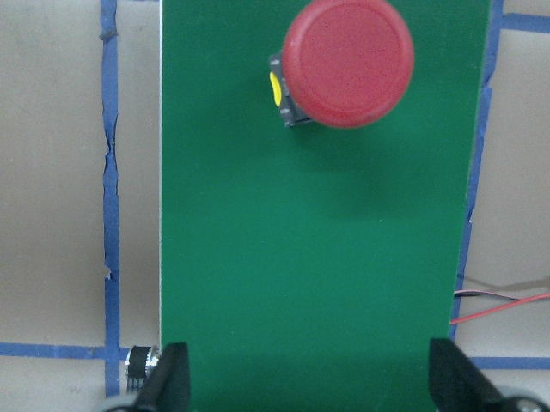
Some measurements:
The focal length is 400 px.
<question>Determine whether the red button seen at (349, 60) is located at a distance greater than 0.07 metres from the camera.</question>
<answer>yes</answer>
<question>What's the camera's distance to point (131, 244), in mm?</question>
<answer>266 millimetres</answer>
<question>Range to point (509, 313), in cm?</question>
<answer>28.4 centimetres</answer>
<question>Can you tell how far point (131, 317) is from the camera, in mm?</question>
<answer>276 millimetres</answer>
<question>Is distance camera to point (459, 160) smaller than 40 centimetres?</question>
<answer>yes</answer>
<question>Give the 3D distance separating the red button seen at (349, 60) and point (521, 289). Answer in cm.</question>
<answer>23.6 centimetres</answer>
